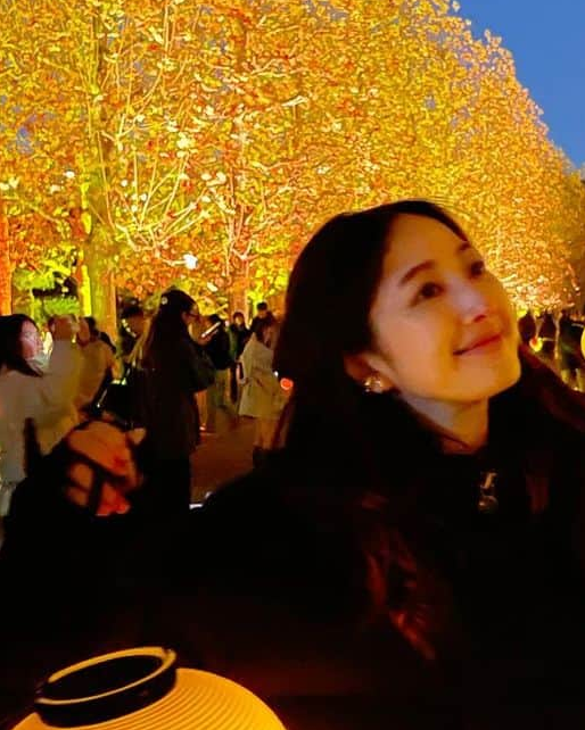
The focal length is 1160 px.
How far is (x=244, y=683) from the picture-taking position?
1.44 m

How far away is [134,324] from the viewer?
15.4 meters

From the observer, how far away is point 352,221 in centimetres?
174

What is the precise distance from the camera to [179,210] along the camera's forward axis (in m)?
21.1

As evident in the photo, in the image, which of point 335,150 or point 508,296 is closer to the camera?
point 508,296

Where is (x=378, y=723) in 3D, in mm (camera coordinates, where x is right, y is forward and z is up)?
(102, 1370, -428)

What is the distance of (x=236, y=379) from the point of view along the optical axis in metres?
20.5

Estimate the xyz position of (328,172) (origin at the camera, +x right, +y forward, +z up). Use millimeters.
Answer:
(821, 26480, 4389)

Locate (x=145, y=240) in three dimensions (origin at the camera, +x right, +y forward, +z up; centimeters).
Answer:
(-262, 2078, 222)

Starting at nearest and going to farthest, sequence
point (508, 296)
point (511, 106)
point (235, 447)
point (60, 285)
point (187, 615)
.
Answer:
1. point (187, 615)
2. point (508, 296)
3. point (235, 447)
4. point (60, 285)
5. point (511, 106)

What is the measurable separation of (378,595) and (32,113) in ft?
68.3

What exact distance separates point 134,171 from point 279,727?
19539 mm

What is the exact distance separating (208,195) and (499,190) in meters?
25.7

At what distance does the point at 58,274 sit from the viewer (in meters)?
37.0

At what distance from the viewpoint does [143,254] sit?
20.9 meters

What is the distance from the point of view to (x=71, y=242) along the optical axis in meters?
23.2

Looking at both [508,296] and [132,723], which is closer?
[132,723]

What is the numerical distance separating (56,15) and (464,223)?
63.5 ft

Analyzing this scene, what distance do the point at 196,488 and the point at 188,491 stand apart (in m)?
2.78

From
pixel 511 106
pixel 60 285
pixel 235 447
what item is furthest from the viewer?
pixel 511 106

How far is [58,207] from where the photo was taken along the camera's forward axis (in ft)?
72.4

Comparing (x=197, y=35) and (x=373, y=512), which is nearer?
(x=373, y=512)

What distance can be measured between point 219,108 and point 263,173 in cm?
196
